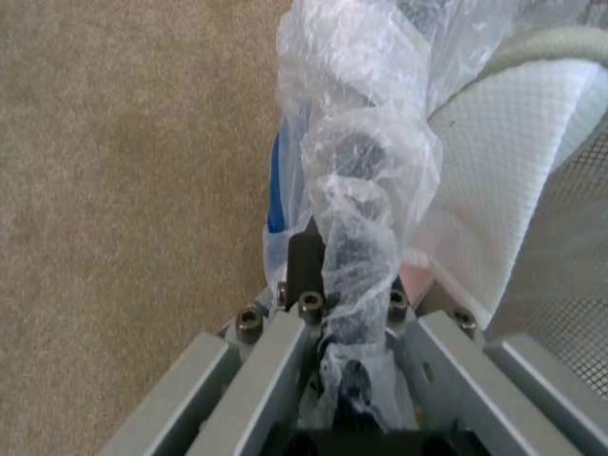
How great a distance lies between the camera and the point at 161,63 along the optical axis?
0.38m

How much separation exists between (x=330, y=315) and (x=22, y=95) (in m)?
0.43

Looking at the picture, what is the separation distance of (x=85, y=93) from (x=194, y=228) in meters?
0.18

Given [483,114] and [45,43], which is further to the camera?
[45,43]

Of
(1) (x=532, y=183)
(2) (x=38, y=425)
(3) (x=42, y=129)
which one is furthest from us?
(3) (x=42, y=129)

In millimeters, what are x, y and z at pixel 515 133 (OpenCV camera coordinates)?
(103, -35, 148)

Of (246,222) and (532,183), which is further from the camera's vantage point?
(246,222)

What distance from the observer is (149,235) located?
337 mm

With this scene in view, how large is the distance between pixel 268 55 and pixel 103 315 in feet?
0.98

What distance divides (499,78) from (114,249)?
0.35 meters

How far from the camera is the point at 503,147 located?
154 millimetres

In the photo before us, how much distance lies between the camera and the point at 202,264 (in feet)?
1.11

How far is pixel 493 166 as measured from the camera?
162 mm

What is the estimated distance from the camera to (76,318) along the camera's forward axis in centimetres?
31.0

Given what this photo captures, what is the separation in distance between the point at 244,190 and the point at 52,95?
0.23m

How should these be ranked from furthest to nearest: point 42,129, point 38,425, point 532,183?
point 42,129, point 38,425, point 532,183

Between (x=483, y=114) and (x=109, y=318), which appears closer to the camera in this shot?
(x=483, y=114)

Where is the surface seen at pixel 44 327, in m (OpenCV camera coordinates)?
(-0.259, 0.073, 0.304)

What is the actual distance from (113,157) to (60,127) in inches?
2.55

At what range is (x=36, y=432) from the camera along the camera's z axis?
286mm

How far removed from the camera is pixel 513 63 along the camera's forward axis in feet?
0.45

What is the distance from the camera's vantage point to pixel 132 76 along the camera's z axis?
1.216ft

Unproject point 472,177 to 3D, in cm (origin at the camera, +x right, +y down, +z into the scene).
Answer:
(9.5, -2.2, 17.1)
